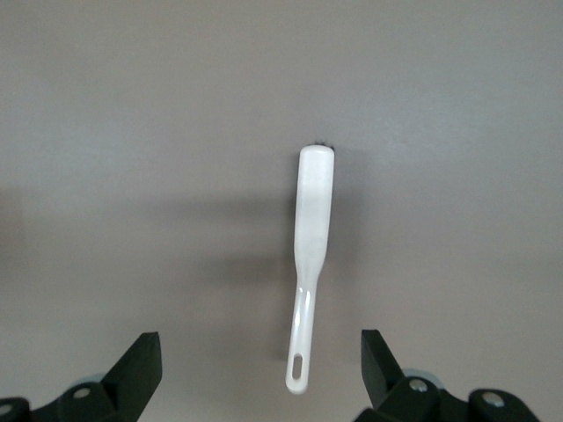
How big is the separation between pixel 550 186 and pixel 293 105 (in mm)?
307

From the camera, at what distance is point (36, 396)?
1.803 feet

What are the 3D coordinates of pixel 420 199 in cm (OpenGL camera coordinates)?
(16.4, 1.6, -40.6)

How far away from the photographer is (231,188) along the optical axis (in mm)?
445

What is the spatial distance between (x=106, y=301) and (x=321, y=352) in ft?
1.063

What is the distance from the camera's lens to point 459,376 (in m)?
0.429

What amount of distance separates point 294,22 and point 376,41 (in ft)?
0.326

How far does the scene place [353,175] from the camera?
415 mm

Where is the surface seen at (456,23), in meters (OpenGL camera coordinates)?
(0.190, 0.208, -0.370)

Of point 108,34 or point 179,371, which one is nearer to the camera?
point 108,34

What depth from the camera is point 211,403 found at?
19.59 inches

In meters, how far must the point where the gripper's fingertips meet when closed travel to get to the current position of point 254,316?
0.316

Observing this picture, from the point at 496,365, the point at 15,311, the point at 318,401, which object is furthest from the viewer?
the point at 15,311

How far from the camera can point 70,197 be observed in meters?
0.488

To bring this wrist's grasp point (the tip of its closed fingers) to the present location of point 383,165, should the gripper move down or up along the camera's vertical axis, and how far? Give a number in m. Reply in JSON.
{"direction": "up", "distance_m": 0.116}

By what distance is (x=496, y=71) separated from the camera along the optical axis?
0.371m

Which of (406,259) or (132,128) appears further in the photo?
(132,128)

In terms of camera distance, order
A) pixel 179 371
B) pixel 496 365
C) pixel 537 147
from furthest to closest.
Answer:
1. pixel 179 371
2. pixel 496 365
3. pixel 537 147

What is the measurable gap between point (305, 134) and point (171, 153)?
180 millimetres

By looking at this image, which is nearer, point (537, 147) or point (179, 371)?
point (537, 147)

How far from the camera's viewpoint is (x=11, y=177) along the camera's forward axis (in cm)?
50.0

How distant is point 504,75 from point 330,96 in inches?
7.50

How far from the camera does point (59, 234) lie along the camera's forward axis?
50.2 centimetres

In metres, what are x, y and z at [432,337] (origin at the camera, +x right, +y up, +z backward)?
(0.189, -0.159, -0.430)

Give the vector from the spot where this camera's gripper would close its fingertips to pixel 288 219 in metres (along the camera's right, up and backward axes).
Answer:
(0.016, 0.051, -0.275)

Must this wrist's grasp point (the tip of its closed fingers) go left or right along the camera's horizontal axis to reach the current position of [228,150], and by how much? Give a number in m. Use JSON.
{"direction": "left", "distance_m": 0.060}

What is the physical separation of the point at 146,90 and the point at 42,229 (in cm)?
26.6
